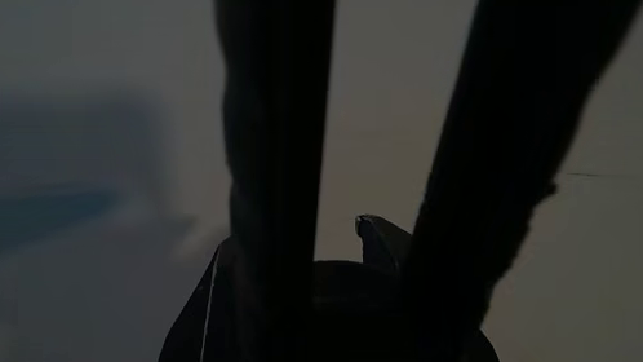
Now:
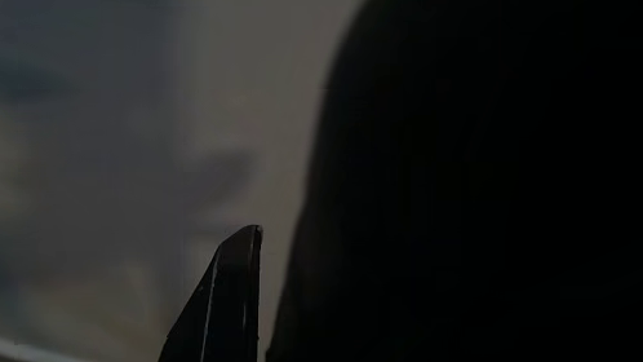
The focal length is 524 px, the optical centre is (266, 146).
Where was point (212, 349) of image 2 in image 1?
on the gripper
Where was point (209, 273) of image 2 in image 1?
on the gripper
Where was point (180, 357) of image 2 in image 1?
on the gripper
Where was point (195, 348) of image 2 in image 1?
on the gripper
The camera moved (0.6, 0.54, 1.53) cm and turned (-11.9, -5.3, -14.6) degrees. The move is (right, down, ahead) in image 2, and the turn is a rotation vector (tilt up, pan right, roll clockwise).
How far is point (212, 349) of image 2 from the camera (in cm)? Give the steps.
Same point in image 1: it moves with the camera, so can't triangulate
Depth by eye ≈ 7.9 cm
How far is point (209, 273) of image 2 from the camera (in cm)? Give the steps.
Same point in image 1: it moves with the camera, so can't triangulate
Depth by eye ≈ 9.6 cm
